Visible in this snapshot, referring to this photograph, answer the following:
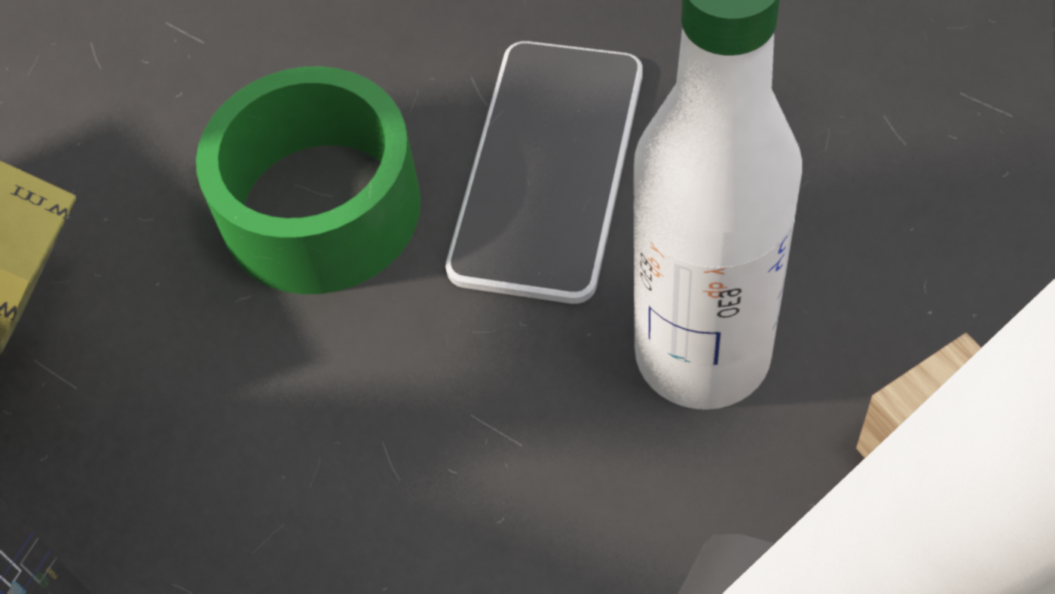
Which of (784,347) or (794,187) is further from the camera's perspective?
(784,347)

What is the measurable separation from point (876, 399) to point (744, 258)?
0.300ft

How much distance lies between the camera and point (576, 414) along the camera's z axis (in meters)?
0.62

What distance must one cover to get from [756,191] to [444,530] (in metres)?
0.20

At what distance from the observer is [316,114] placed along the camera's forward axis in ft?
2.26

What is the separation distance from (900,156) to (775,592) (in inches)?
14.66

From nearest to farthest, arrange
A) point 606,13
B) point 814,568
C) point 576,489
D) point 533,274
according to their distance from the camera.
point 814,568, point 576,489, point 533,274, point 606,13

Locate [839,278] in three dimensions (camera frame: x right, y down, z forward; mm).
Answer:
(141, -8, 651)

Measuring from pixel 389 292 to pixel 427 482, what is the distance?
98 millimetres

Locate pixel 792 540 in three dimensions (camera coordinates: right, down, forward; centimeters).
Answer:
(6.5, 6.0, 35.3)

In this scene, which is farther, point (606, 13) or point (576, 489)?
point (606, 13)

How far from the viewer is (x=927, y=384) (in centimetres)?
56.7

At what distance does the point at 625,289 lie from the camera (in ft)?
2.15

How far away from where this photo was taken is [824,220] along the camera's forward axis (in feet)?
2.19

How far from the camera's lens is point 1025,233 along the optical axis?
65.6 centimetres

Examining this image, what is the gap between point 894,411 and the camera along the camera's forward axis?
0.56 meters

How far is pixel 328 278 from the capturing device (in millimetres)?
655
